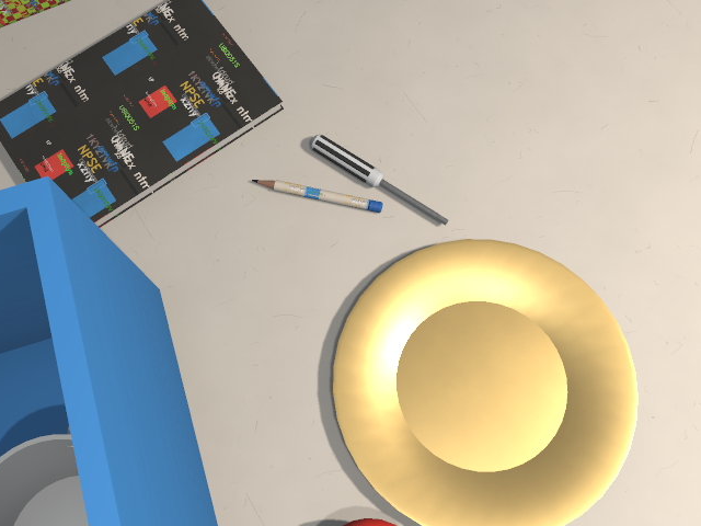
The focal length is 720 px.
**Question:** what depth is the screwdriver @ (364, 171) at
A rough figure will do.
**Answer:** Close to 59cm.

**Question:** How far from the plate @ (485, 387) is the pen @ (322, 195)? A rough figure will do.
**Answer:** Estimated: 20cm.

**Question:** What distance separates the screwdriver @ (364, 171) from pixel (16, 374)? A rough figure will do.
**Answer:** Estimated: 32cm.

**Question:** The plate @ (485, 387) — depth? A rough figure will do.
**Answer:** 54cm or so.

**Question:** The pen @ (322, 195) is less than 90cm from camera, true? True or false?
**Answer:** true

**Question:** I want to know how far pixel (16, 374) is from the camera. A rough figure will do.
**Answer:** About 55cm from the camera.

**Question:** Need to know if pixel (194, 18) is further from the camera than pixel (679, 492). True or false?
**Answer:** true

